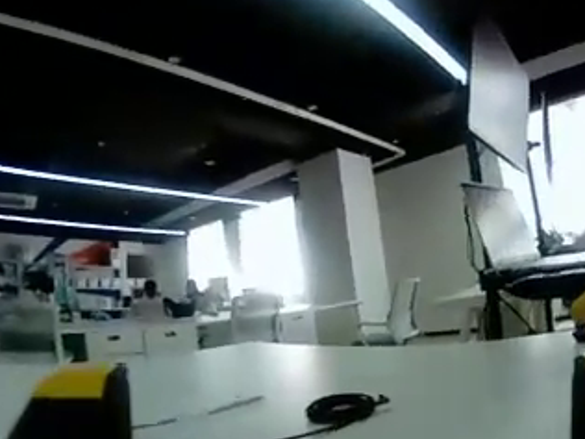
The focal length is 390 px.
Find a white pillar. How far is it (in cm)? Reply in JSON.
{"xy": [337, 182], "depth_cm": 476.8}
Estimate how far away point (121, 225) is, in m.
6.396
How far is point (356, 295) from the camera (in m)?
4.347
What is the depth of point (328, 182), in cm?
485.7
